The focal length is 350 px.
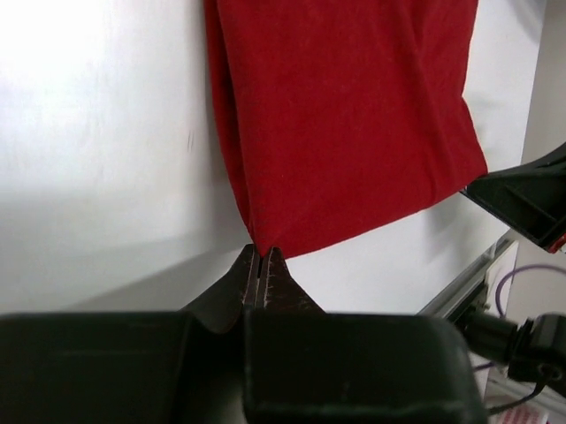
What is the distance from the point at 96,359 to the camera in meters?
0.031

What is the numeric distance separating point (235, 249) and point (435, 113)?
0.586ft

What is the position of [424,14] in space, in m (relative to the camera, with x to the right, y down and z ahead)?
(0.103, -0.139, 0.237)

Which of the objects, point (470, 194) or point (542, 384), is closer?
point (470, 194)

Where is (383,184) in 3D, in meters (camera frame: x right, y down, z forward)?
(0.070, -0.021, 0.228)

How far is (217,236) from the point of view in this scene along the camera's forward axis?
16.5cm

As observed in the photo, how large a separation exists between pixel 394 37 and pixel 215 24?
13.0cm

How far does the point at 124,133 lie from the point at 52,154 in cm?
2.5

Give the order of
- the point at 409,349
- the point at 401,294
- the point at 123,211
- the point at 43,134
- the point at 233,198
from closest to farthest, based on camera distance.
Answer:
the point at 409,349 < the point at 43,134 < the point at 123,211 < the point at 233,198 < the point at 401,294

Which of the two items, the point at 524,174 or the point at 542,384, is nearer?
the point at 524,174

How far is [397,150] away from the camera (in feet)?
0.775

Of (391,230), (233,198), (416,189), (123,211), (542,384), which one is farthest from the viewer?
(542,384)

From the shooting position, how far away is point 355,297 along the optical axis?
0.892 ft

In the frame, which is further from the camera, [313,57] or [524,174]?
[524,174]

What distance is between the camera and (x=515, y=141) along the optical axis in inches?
21.33

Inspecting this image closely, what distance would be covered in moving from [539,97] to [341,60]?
0.578 m

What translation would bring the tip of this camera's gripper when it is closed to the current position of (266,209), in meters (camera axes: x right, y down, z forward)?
(0.001, -0.019, 0.010)

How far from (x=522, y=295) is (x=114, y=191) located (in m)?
0.827

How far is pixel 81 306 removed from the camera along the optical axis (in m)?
0.126

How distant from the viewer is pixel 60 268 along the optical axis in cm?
11.9

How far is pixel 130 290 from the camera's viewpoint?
13.8 cm

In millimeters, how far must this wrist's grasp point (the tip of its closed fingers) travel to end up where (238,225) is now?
29

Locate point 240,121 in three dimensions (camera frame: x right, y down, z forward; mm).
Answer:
(-16, -41, 151)

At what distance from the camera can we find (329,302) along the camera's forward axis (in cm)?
24.5

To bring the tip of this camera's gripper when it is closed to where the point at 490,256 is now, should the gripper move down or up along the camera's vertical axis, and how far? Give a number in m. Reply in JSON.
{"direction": "down", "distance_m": 0.051}

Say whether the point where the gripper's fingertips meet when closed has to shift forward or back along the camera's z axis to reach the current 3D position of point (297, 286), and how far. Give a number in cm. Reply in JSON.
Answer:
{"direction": "back", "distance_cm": 5.3}

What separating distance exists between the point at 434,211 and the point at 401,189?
0.138m
